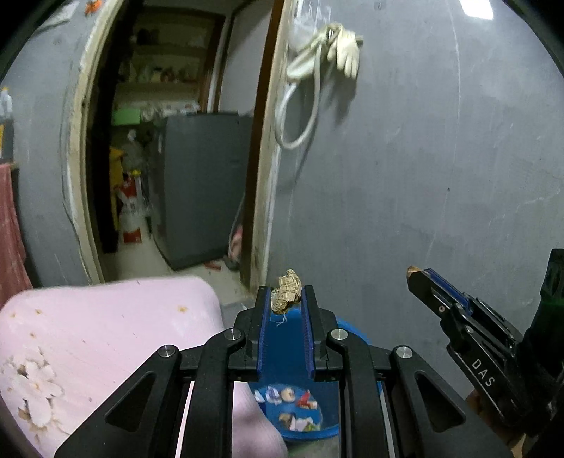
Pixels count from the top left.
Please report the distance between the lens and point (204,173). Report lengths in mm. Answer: 1002 mm
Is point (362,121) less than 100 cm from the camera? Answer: yes
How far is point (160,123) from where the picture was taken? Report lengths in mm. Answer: 836 mm
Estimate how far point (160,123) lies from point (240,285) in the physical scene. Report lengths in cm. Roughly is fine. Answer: 95 cm
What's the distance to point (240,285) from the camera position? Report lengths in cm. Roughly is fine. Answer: 111 cm
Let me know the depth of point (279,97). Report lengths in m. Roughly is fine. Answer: 0.69 m
